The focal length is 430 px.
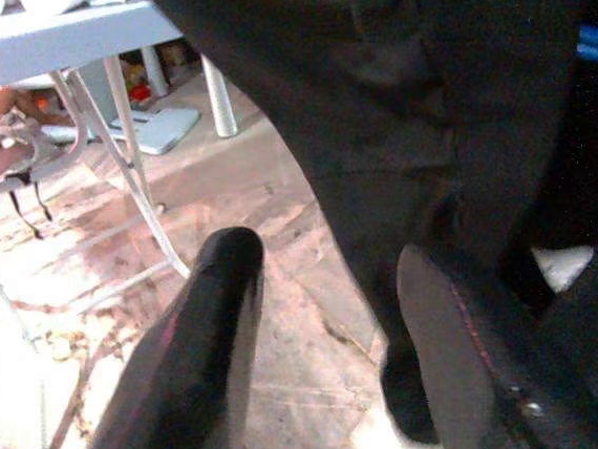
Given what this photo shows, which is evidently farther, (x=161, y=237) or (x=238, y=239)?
(x=161, y=237)

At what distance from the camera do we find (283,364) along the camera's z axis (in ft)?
3.000

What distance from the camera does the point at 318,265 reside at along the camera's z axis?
43.54 inches

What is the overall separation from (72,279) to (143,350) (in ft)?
4.109

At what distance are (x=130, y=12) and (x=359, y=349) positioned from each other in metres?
0.747

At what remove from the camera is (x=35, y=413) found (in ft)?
2.862

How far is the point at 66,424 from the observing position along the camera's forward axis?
0.859 m

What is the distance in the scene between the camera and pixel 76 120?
34.34 inches

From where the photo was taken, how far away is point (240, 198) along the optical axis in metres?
1.352

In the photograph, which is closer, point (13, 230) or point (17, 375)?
point (17, 375)

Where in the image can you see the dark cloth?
(429, 133)

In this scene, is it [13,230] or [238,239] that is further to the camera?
[13,230]

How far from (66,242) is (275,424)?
85.1cm

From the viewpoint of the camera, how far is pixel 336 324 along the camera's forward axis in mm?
973

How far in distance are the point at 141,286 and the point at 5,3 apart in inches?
29.63

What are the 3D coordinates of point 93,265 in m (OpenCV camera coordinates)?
(-0.568, 0.115, 1.192)

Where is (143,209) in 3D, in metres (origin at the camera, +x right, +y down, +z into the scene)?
(-0.344, -0.034, 0.952)

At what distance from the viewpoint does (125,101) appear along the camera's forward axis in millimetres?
794
